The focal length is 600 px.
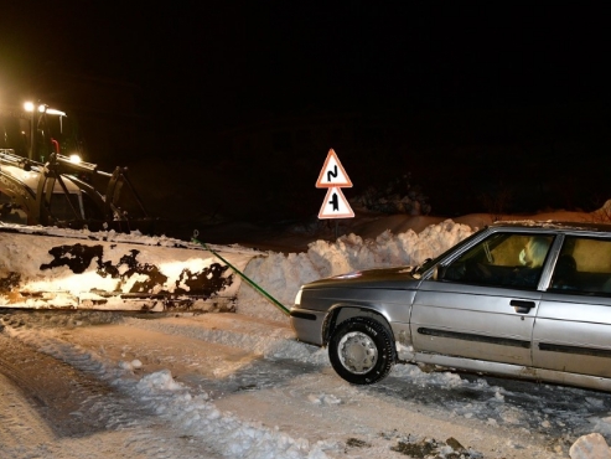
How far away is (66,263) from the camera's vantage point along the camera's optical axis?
795 cm

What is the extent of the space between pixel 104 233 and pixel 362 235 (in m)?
7.36

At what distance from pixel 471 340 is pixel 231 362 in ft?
8.29

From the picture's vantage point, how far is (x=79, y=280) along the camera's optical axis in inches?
315

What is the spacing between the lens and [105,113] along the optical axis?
38.5 m

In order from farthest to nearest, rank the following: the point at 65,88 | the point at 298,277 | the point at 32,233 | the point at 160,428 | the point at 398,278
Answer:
the point at 65,88 > the point at 298,277 > the point at 32,233 > the point at 398,278 > the point at 160,428

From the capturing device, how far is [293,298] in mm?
9031

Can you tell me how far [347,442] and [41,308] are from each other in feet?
16.9

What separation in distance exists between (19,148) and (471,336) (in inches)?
318

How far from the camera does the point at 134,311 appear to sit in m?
8.37

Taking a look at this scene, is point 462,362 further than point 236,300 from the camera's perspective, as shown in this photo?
No

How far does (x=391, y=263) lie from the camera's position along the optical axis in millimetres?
10116

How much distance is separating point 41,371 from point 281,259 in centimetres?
422

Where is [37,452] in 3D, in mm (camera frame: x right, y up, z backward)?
(-1836, -1531, -4186)

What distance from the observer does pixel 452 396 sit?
5.41m

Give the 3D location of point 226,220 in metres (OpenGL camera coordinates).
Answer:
(-3.05, 0.35, -23.48)

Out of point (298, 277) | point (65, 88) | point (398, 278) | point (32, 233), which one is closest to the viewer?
point (398, 278)

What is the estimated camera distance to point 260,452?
418 centimetres

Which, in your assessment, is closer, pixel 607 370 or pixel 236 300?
pixel 607 370

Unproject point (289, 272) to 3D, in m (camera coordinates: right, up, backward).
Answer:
(-0.24, -0.66, -9.27)

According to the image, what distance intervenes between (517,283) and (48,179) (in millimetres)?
6647

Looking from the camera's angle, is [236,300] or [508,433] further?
[236,300]

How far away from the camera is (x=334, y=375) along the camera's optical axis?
237 inches
